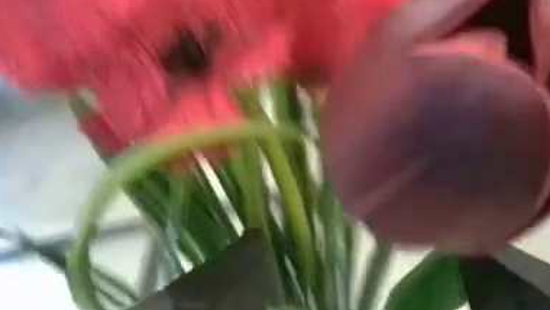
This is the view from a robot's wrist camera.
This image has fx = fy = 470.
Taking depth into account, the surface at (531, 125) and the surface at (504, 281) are 3.4cm apart.
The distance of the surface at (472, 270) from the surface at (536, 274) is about 1.9cm.
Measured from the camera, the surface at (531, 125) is 6.1cm away.
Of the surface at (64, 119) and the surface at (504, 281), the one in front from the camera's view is the surface at (504, 281).
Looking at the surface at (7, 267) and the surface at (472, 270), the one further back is the surface at (7, 267).
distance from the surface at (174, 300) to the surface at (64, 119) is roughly 288.3cm
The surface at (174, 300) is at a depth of 7.2cm.
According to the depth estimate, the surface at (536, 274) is 7.5cm from the camera.
